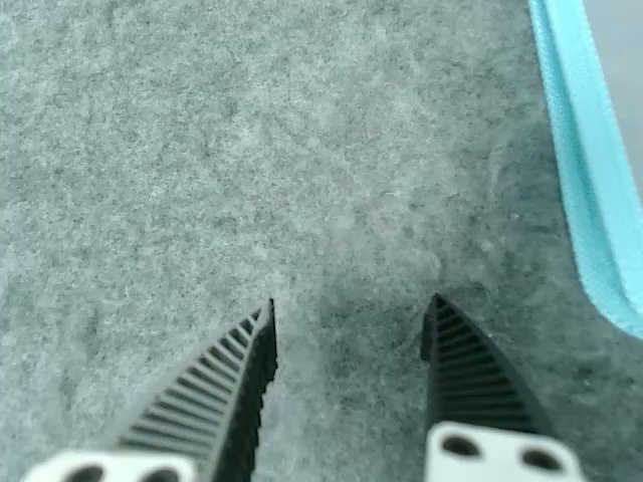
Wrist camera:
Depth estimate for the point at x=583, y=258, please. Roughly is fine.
I'd estimate 6 inches.
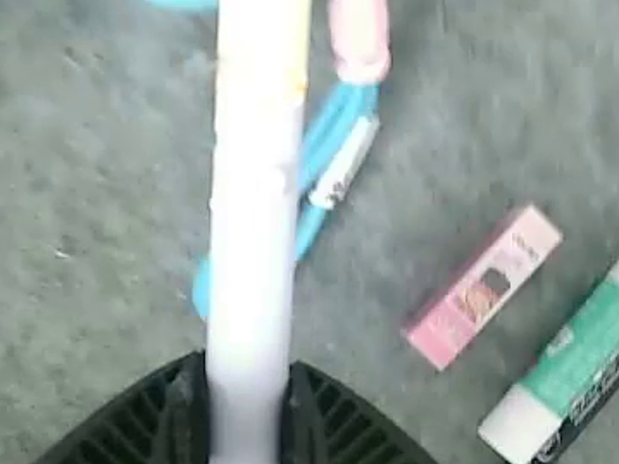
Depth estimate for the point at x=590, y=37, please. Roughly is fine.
I'd estimate 10 inches.
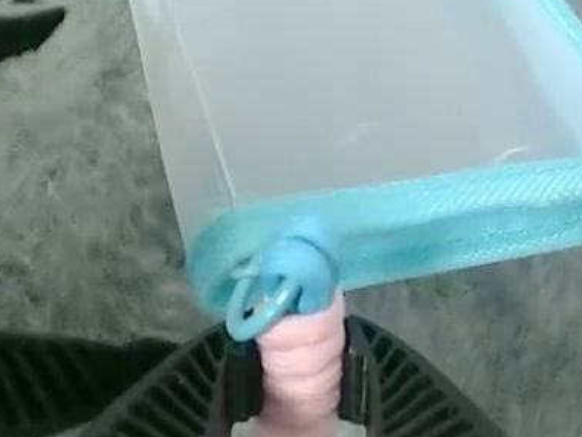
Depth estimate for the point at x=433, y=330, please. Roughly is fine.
I'd estimate 9 inches.
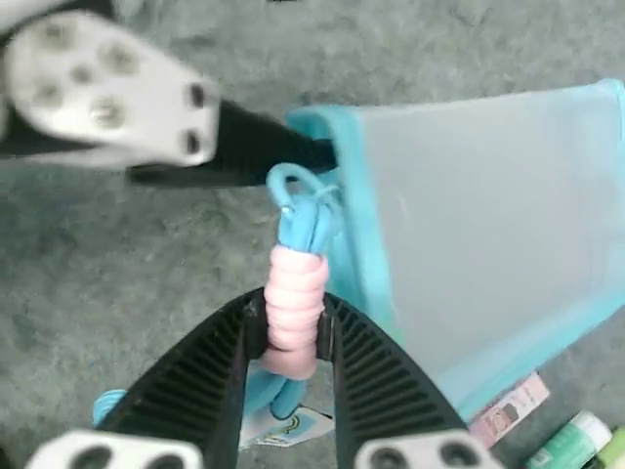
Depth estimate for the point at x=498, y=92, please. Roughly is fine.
I'd estimate 10 inches.
